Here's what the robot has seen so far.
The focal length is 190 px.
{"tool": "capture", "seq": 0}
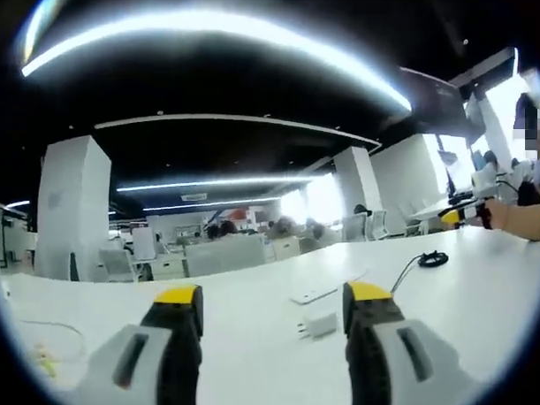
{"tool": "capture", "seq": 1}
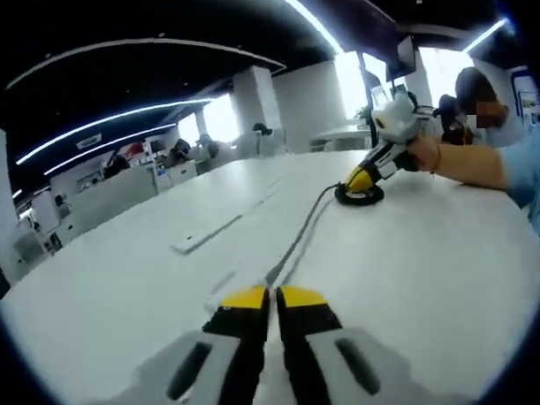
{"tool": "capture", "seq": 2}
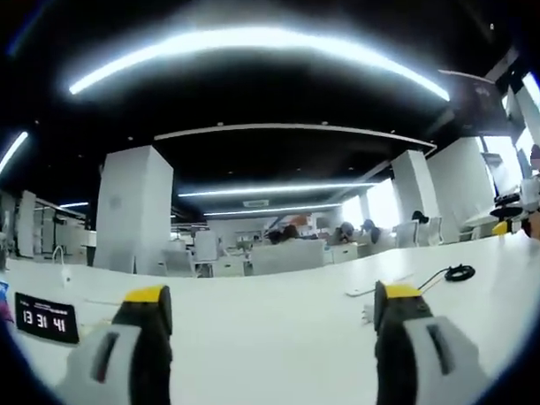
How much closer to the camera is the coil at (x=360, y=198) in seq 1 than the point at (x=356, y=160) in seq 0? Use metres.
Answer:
4.26
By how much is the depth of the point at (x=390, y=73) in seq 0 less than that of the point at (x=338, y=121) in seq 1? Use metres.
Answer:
2.42
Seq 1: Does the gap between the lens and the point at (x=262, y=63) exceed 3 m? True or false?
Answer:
True.
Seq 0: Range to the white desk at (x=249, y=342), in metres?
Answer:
0.24
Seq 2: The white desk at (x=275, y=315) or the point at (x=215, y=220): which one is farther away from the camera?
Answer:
point at (x=215, y=220)
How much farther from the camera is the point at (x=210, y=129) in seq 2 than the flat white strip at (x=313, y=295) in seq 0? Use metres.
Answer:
2.19
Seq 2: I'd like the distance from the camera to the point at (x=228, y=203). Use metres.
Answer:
5.30
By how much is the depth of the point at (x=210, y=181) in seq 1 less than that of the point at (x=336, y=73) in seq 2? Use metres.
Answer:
1.11
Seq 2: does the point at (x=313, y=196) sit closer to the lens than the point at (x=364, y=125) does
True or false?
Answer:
False.
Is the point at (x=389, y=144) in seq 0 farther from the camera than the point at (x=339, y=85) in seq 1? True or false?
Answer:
True.
